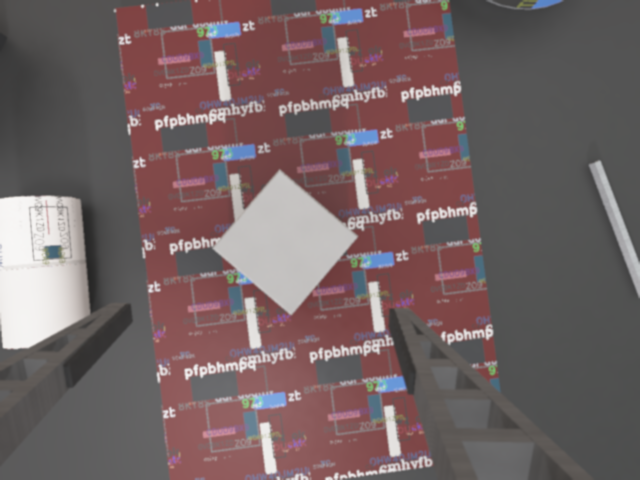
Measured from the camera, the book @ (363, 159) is 0.203m away.
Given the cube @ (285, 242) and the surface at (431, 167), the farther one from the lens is the surface at (431, 167).
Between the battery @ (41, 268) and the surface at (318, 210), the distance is 0.116m.
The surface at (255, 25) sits 0.203m from the camera.
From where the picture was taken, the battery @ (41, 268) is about 0.177m away.
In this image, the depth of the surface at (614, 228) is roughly 0.213m.
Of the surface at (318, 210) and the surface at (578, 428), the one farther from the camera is the surface at (578, 428).
